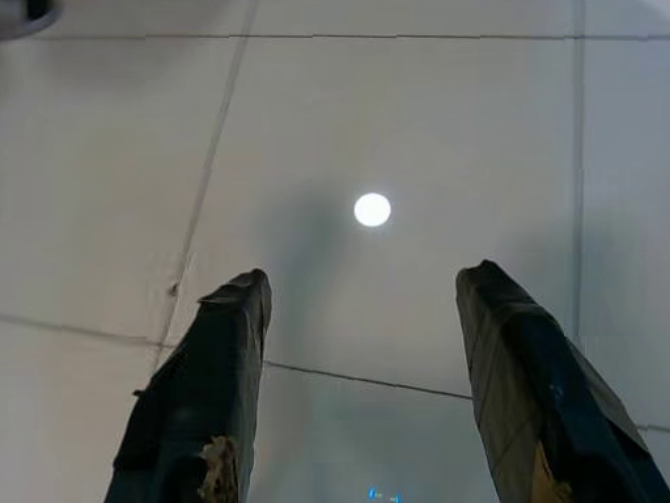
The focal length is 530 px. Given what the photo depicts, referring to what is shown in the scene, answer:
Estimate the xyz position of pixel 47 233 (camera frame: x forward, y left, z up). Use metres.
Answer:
(0.863, 0.478, 0.029)

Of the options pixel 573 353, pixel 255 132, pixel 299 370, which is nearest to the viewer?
pixel 573 353

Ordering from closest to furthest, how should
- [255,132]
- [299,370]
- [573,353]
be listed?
[573,353], [299,370], [255,132]

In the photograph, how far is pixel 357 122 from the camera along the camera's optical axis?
83.1cm

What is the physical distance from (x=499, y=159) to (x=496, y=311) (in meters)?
0.741

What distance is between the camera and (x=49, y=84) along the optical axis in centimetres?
96.4

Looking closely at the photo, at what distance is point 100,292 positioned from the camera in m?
0.818

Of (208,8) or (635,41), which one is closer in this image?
(635,41)

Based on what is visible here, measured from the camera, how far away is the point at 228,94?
0.886 m

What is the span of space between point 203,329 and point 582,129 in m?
0.809

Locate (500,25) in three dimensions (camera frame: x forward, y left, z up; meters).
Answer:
(0.842, -0.265, 0.361)

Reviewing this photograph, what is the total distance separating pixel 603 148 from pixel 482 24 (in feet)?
0.910

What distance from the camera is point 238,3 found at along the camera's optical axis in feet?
3.108

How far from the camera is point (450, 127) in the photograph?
805 millimetres

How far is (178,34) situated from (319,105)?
0.325 metres

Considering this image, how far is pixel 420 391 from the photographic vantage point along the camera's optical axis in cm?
68.8

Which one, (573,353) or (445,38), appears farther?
(445,38)

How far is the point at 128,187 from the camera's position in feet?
2.831

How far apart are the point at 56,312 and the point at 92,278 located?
0.246ft

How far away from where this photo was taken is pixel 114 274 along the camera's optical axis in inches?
32.37

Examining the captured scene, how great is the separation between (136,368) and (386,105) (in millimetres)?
550

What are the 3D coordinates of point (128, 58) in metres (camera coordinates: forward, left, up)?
(0.951, 0.382, 0.357)

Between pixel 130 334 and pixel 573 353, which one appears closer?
pixel 573 353
